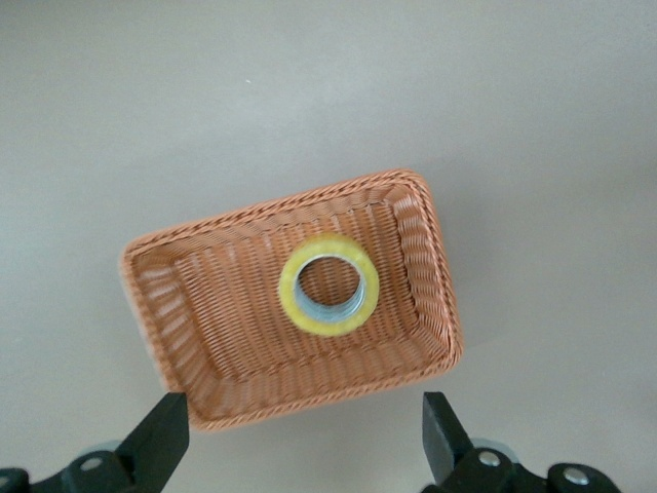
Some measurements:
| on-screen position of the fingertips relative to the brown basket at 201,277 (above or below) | below |
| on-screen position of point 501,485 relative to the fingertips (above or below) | below |
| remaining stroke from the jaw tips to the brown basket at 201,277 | 32.3 centimetres |
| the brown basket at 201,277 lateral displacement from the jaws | 14.9 centimetres left |
